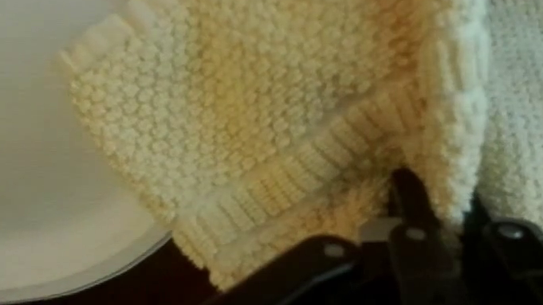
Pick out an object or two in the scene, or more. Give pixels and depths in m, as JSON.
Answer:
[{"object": "knitted towel", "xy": [364, 64], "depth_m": 0.166}]

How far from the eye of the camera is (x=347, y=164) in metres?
0.172

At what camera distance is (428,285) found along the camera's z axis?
0.100 meters

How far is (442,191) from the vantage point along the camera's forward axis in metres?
0.146

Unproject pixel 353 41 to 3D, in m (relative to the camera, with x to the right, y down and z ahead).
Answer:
(0.023, -0.032, 0.165)

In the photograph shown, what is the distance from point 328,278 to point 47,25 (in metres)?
0.242

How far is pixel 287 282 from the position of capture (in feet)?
0.361

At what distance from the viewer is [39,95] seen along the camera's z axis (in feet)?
1.048

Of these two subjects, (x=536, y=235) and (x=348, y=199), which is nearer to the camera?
(x=536, y=235)

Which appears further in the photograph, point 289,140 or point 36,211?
point 36,211

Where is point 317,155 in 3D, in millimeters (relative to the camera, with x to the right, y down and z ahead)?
(14, 1, 173)

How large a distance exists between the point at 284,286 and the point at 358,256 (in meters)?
0.020

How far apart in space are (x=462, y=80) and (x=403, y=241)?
0.151ft

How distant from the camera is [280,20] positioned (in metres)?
0.168

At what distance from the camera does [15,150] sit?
33.4 cm

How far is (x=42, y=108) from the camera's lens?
1.061 ft

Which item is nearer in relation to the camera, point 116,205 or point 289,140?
point 289,140
